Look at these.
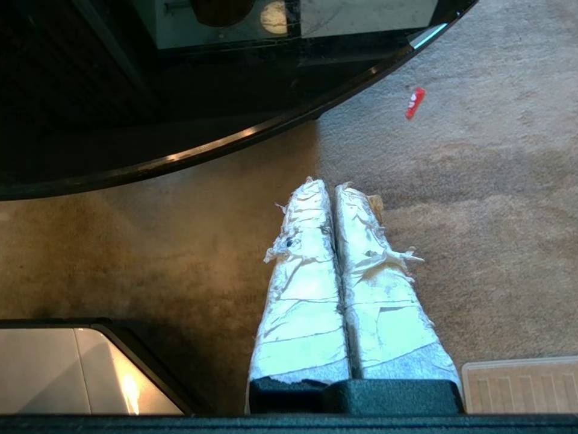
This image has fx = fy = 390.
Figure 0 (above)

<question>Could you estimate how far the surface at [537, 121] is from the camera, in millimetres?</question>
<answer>700</answer>
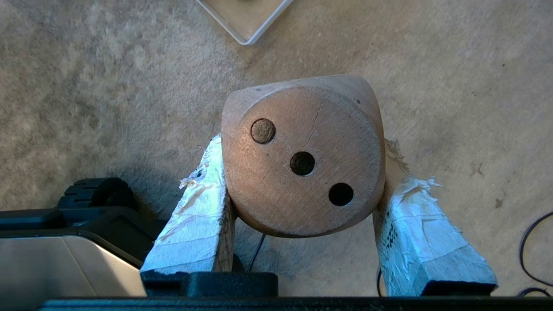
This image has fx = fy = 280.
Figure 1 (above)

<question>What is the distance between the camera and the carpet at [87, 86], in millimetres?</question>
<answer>506</answer>
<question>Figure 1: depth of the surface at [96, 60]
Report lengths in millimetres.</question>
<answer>496</answer>
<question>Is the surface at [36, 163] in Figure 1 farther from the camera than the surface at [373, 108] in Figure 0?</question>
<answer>No</answer>
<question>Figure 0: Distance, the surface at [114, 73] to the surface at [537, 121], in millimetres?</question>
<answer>729</answer>
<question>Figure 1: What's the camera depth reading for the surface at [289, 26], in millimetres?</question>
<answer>473</answer>
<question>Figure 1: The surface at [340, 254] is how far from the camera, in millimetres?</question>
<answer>577</answer>
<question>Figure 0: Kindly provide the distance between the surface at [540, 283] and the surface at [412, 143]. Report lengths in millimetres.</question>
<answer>320</answer>
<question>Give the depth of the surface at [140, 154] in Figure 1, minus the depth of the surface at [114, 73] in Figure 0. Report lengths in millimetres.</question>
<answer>272</answer>
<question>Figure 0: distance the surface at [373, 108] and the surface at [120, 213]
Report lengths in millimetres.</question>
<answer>500</answer>
